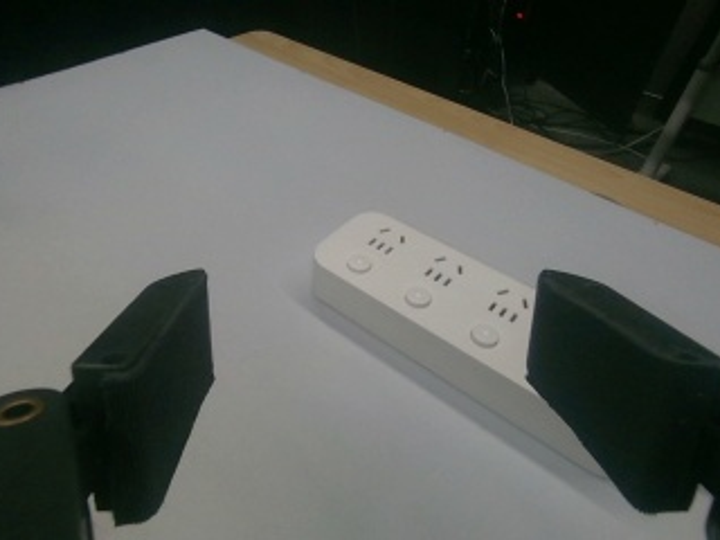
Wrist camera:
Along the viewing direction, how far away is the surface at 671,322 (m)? Approx. 0.326 meters
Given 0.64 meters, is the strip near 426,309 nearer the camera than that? Yes
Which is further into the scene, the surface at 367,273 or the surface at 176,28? The surface at 176,28
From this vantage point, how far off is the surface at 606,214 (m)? Approx. 0.403 meters
